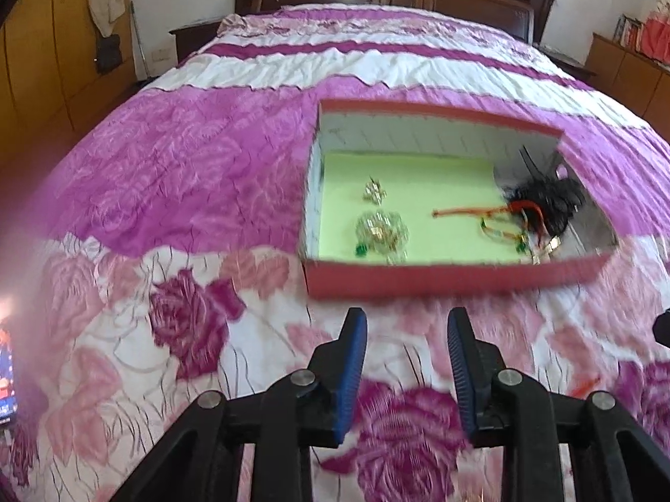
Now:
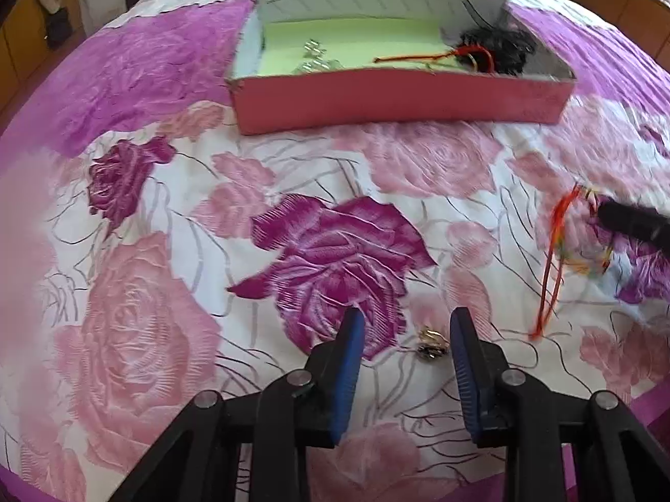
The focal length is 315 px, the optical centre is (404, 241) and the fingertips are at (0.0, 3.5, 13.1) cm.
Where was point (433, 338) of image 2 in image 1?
[473, 499]
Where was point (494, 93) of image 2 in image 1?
[543, 274]
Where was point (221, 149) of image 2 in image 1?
[293, 317]
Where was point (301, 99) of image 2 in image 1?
[372, 282]
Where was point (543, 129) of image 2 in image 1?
[581, 292]
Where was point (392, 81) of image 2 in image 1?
[456, 273]
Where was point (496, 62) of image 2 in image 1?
[546, 220]
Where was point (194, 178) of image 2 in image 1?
[269, 345]
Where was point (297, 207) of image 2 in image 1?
[369, 391]
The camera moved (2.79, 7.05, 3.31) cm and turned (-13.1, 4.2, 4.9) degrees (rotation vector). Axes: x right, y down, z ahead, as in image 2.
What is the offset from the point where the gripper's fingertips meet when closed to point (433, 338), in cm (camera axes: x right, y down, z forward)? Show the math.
Match in image 1: (473, 499)
Lens distortion: too large to triangulate
Depth by eye ≈ 13.5 cm
Right of the camera ≈ 1.3 cm
Down from the camera ≈ 4.3 cm
Offset = (right, down, depth) − fingertips = (1.3, 4.3, 13.5) − (0.0, 3.5, 13.1) = (1.3, 0.8, 0.4) cm
Would the fingertips close on that exact spot? yes
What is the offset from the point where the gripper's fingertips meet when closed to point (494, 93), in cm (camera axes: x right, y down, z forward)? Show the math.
Match in image 1: (543, 274)
Lens distortion: too large to triangulate
Depth by eye ≈ 20.6 cm
Right of the camera ≈ 6.6 cm
Down from the camera ≈ -10.9 cm
Offset = (right, down, depth) − fingertips = (6.6, -10.9, 20.6) − (0.0, 3.5, 13.1) = (6.6, -14.4, 7.5) cm
Would the fingertips close on that exact spot? no
